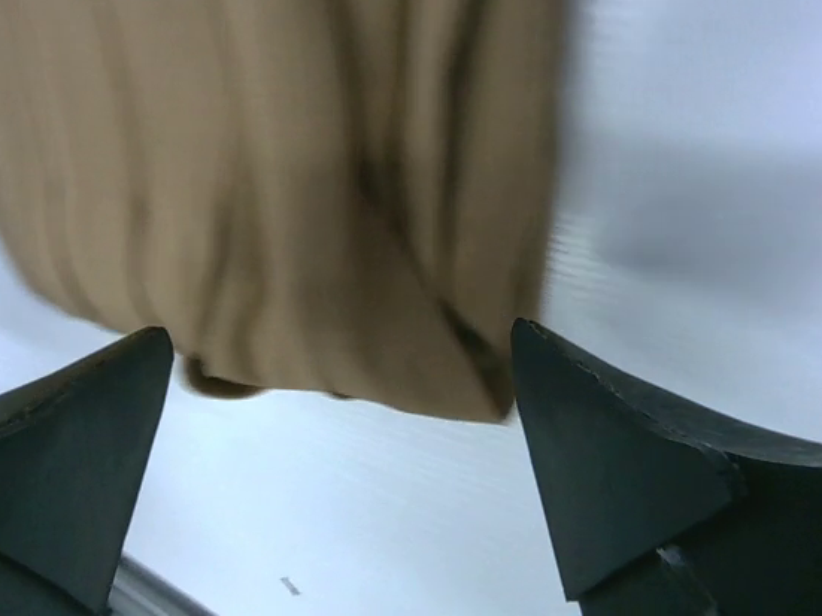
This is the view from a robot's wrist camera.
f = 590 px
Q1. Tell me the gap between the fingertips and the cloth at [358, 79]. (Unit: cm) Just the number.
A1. 8.8

